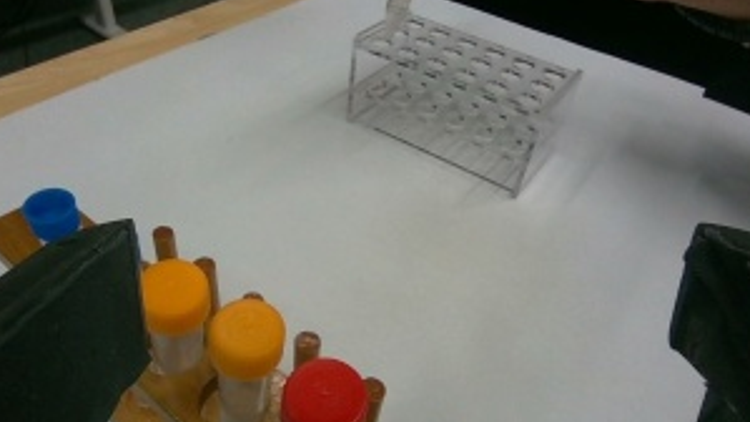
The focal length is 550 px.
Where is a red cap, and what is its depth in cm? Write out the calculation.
Pixel: (324, 393)
Edge pixels: (282, 405), (367, 405)
Size in the image = 367 − 282 = 85 px
Real size ≈ 2.0 cm
Distance = focal length × real size / size in the image = 550 × 2.0 / 85 = 12.9 cm
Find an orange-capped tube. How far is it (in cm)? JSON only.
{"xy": [176, 292], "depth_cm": 15.8}
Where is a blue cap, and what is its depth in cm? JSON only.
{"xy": [51, 214], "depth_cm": 18.4}
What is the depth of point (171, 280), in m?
0.160
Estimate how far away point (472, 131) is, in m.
0.392
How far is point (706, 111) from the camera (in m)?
0.513
